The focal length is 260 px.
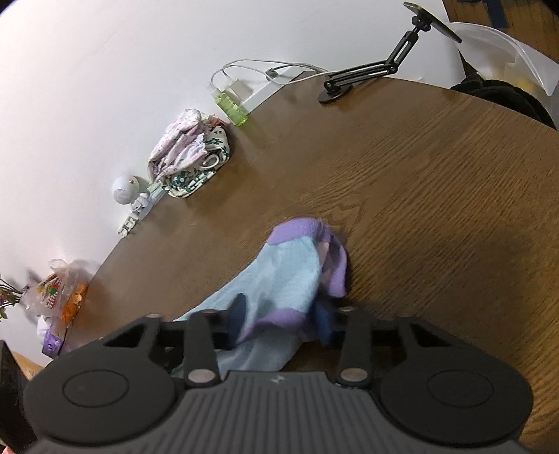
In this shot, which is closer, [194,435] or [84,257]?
[194,435]

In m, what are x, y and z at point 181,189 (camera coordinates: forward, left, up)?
(0.468, 0.188, 0.093)

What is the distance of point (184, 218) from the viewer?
0.43m

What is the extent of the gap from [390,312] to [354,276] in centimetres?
3.6

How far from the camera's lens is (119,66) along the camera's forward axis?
0.46 meters

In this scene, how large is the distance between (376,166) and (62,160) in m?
0.82

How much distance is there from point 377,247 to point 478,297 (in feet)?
0.25

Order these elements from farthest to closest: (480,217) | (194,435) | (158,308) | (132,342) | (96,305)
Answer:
(96,305), (158,308), (480,217), (132,342), (194,435)

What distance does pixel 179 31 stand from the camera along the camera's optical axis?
1.488 ft

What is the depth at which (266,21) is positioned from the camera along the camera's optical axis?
0.48 m

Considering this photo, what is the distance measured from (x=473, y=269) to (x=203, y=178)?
0.44m

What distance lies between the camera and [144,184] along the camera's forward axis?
660mm

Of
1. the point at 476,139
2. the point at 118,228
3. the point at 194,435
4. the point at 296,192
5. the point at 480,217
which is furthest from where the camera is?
the point at 118,228

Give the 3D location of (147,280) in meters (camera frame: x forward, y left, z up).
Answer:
(0.383, 0.215, -0.069)

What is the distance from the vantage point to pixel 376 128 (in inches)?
9.49

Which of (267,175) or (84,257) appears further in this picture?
(84,257)

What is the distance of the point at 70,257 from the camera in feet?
2.39

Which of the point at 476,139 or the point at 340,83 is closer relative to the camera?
the point at 476,139

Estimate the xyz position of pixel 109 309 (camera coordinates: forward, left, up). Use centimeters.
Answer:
(44.8, 35.6, -15.0)

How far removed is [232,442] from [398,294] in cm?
12.9

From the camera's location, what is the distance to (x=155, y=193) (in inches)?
25.10

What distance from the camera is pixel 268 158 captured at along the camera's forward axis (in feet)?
1.16

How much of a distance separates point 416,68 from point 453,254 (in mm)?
778
